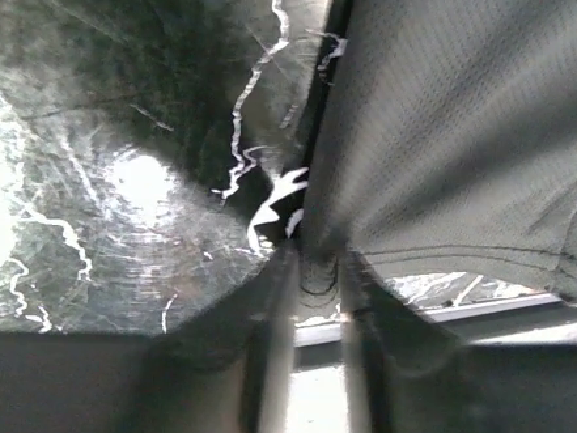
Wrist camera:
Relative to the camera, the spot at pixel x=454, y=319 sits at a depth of 0.267 meters.
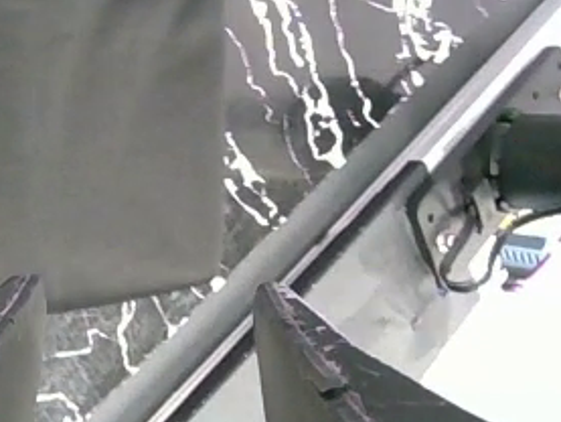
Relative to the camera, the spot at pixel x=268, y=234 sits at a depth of 0.417 meters.
